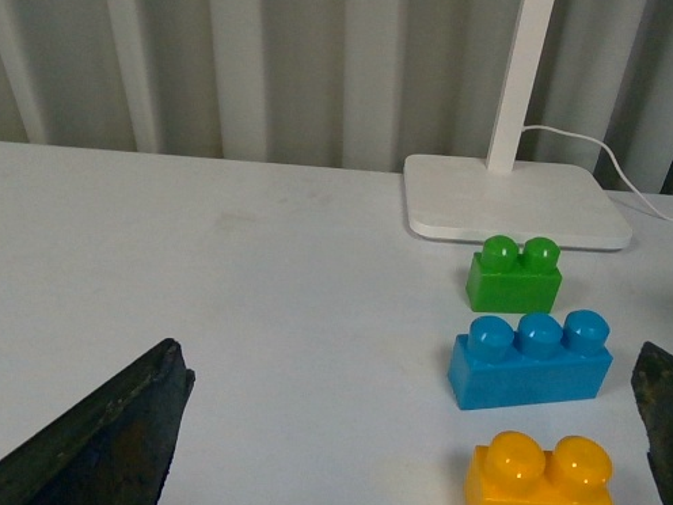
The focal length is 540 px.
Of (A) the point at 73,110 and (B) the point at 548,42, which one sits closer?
(B) the point at 548,42

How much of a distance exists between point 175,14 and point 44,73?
181 mm

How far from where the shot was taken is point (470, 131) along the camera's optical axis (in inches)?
25.91

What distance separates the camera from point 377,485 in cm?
29.6

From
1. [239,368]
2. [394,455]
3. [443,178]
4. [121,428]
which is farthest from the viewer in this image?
[443,178]

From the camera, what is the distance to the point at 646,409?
9.3 cm

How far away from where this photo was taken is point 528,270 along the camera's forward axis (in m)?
0.405

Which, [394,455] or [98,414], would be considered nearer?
[98,414]

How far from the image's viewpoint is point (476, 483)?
261 mm

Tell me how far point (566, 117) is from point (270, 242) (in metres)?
0.381

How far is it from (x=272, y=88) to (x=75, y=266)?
1.015 feet

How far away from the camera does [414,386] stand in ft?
1.176

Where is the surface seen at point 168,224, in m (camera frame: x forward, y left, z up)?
(0.528, 0.161, 0.027)

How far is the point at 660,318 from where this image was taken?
0.426m

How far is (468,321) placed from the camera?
41.6 cm

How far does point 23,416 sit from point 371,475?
0.700 ft

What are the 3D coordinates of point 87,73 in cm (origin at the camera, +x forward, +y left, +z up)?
(68.1, 30.9, 22.2)

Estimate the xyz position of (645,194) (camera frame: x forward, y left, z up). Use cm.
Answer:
(62.0, -36.2, 6.8)

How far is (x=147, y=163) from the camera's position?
0.641 metres

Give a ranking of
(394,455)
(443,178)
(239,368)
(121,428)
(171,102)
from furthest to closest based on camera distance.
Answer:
1. (171,102)
2. (443,178)
3. (239,368)
4. (394,455)
5. (121,428)

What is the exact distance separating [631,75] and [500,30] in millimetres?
159

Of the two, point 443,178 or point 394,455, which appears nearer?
point 394,455
